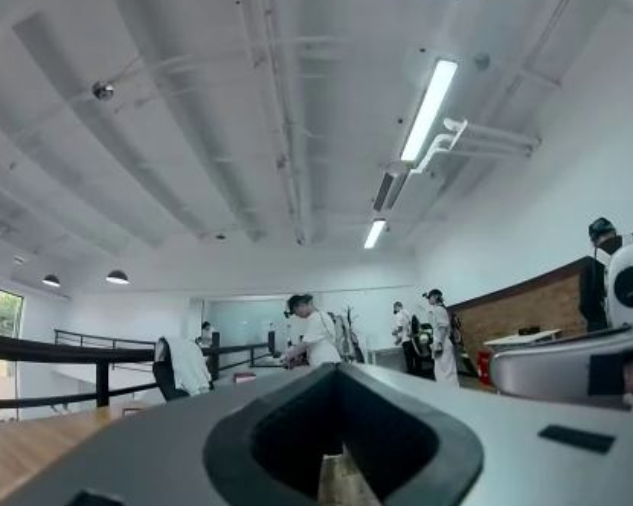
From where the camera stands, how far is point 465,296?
147.40 inches

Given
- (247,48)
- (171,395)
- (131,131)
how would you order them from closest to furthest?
(171,395), (247,48), (131,131)

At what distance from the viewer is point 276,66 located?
185.1 cm

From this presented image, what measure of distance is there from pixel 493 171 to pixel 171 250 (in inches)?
290.74

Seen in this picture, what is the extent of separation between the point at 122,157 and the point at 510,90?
5406 mm

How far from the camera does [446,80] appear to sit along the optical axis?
1.441 m

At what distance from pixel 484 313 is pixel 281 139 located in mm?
4229

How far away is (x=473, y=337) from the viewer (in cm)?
365.0

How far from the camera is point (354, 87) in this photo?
2.142 meters

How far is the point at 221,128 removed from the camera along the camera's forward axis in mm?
2739

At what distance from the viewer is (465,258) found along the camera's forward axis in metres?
3.707

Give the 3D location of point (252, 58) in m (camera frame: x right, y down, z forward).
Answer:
(-0.618, -1.805, 1.722)

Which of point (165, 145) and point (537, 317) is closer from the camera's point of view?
point (537, 317)

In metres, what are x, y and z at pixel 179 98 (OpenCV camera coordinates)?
(-1.660, -1.833, 2.217)

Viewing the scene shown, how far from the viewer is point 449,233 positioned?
418.1 centimetres

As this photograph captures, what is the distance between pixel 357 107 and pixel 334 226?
2.796 meters

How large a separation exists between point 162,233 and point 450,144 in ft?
20.966

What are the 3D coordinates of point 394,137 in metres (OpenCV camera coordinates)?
(1.030, -1.544, 2.771)

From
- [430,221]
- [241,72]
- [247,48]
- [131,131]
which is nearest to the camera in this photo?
[247,48]

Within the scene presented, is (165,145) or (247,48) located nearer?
(247,48)

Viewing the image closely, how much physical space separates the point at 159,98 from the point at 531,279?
5098 mm

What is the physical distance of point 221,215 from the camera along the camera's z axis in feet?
16.332

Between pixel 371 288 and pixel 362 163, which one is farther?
pixel 371 288
